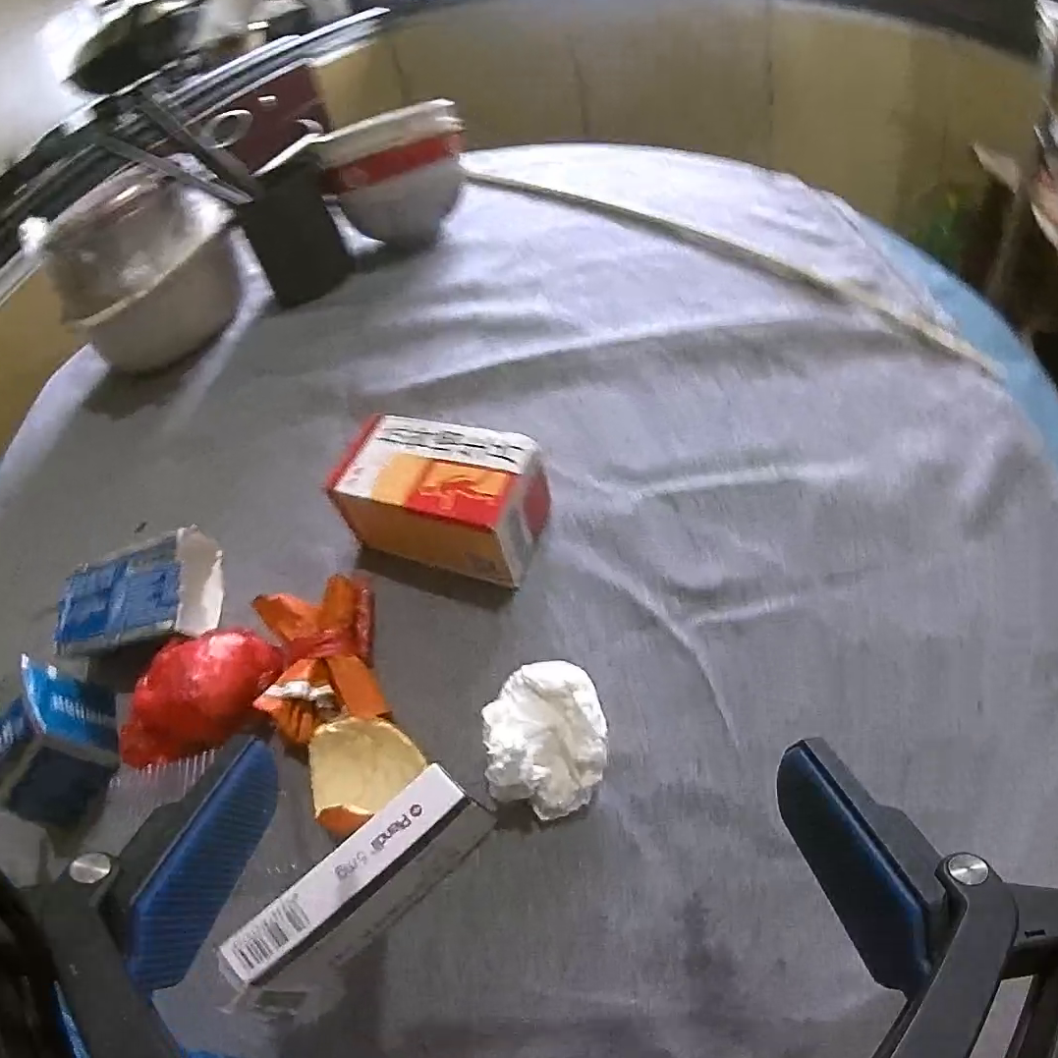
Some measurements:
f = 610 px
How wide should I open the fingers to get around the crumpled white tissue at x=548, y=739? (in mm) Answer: 41 millimeters
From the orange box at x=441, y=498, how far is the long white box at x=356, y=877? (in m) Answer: 0.142 meters
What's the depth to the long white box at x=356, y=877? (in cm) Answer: 16.1 centimeters
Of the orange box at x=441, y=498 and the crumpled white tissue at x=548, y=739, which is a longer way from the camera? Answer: the orange box
